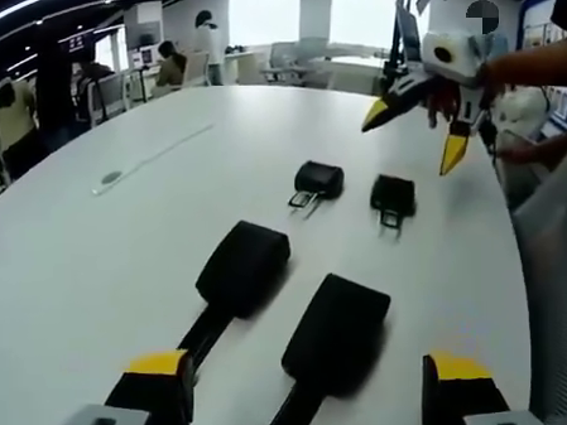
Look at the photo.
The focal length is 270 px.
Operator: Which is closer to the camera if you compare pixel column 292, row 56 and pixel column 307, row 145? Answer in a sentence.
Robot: It's pixel column 307, row 145.
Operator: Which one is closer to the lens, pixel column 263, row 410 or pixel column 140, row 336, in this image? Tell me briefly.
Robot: pixel column 263, row 410
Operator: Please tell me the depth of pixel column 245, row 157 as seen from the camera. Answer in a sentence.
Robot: I'd estimate 39.2 cm.
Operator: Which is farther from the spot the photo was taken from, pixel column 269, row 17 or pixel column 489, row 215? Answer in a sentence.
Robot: It would be pixel column 269, row 17.
